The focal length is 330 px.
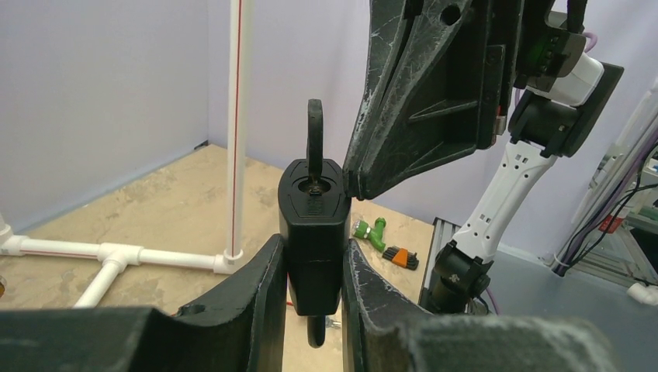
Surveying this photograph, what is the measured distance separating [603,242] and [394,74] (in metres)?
1.11

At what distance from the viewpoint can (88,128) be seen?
0.68 meters

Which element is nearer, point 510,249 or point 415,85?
point 415,85

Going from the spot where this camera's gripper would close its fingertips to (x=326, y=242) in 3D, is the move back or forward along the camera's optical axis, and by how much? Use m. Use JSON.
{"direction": "back", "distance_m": 0.033}

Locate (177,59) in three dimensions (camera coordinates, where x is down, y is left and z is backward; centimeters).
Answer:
(-32.7, 39.5, -83.3)

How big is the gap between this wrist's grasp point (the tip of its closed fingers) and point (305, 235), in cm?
3.6

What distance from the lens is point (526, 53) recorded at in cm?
24.8

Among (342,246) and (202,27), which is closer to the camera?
(342,246)

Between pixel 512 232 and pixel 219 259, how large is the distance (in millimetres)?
701

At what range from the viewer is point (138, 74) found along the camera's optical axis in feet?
2.45

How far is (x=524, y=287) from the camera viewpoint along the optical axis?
0.73 meters

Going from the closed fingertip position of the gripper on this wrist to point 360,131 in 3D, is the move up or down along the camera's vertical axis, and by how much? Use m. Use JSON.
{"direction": "up", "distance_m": 0.046}

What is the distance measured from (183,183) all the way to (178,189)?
0.098ft

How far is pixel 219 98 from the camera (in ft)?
3.22

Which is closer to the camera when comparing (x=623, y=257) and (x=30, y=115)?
(x=30, y=115)

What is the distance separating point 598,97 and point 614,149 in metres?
0.38

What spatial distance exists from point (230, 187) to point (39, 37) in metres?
0.42

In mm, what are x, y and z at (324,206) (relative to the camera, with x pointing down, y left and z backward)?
(6, 3, -117)

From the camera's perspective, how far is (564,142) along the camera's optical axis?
1.459 ft

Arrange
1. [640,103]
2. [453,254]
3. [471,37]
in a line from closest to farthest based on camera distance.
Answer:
[471,37] < [453,254] < [640,103]

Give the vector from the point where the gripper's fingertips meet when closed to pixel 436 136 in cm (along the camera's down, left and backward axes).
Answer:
(-4.9, -5.6, -0.7)

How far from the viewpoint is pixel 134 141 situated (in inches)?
31.51

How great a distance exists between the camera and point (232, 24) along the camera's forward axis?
0.39 metres

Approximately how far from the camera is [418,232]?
837 mm

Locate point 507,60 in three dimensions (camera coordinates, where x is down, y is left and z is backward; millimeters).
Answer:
(-61, -83, -158)

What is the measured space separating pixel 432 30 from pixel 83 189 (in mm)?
827

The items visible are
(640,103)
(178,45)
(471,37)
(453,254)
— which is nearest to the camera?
(471,37)
